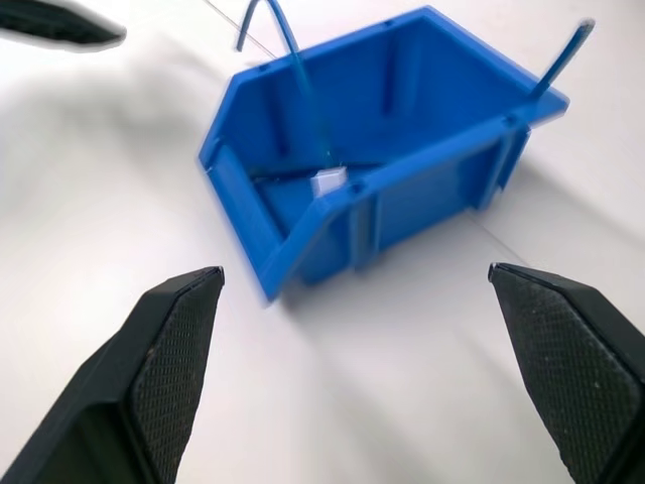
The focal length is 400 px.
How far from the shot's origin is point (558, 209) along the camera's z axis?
0.258 m

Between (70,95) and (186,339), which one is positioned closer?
(186,339)

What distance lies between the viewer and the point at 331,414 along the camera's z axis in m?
0.198

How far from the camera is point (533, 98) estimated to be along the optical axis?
0.682ft

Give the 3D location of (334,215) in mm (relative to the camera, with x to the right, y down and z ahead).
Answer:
(7, -13, 178)

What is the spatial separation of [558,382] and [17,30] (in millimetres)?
324

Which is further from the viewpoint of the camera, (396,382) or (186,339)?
(396,382)

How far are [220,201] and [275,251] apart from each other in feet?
0.205

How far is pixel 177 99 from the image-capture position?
14.11 inches

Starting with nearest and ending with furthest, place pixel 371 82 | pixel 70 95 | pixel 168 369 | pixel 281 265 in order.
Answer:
pixel 168 369 → pixel 281 265 → pixel 371 82 → pixel 70 95

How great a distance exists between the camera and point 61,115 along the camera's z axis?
0.356 meters

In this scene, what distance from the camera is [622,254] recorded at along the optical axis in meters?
0.237

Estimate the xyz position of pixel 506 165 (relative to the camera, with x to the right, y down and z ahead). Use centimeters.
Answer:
(11.3, -4.7, 23.6)

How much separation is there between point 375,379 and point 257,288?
87mm

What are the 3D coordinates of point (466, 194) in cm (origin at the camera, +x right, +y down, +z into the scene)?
(9.2, -3.1, 24.6)

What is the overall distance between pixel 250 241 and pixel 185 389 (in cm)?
14.2

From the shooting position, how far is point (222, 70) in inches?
14.92

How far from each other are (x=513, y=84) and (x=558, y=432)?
0.653 feet

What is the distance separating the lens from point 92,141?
0.334 meters

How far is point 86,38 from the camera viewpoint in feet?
0.825

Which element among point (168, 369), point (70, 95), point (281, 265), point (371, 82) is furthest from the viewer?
point (70, 95)

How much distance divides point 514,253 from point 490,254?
0.015m

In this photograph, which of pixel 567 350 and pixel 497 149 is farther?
pixel 497 149
